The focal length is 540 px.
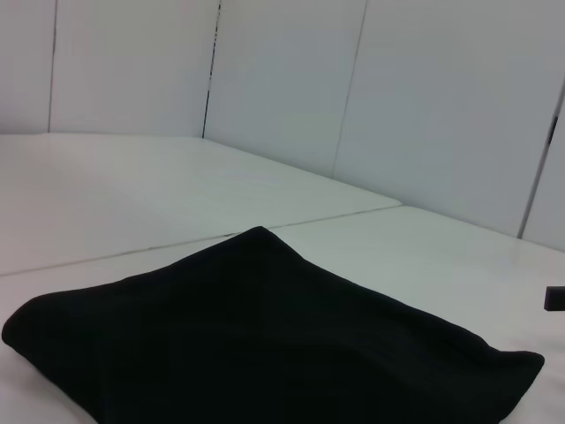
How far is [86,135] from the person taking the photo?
1047mm

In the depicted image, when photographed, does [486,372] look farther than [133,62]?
No

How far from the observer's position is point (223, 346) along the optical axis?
368 mm

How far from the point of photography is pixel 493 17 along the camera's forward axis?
0.84 metres

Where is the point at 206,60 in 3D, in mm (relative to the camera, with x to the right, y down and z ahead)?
(-156, -342, 1195)

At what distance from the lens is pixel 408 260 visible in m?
0.65

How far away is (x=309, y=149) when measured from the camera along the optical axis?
1.08 metres

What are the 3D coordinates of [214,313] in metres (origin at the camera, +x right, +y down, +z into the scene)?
(-0.048, 0.076, 0.416)

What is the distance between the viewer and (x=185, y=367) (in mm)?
342

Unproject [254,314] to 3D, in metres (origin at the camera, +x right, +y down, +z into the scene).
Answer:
(-0.017, 0.078, 0.426)

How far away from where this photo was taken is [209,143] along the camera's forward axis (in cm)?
121.0

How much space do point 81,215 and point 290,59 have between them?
62.3 centimetres

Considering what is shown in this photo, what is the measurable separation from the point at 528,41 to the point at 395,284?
0.49 meters

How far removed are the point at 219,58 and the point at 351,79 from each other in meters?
0.35

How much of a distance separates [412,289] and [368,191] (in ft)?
1.53

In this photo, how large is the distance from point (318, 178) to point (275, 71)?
252 mm

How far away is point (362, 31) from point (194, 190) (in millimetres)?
445

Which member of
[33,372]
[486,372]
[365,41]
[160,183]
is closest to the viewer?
[33,372]

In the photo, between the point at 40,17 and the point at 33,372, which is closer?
the point at 33,372

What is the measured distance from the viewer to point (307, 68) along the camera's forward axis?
1062 mm

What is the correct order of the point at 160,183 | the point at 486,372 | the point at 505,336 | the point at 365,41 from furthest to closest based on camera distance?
the point at 365,41, the point at 160,183, the point at 505,336, the point at 486,372

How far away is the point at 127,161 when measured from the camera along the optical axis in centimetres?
89.7

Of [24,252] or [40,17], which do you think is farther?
[40,17]
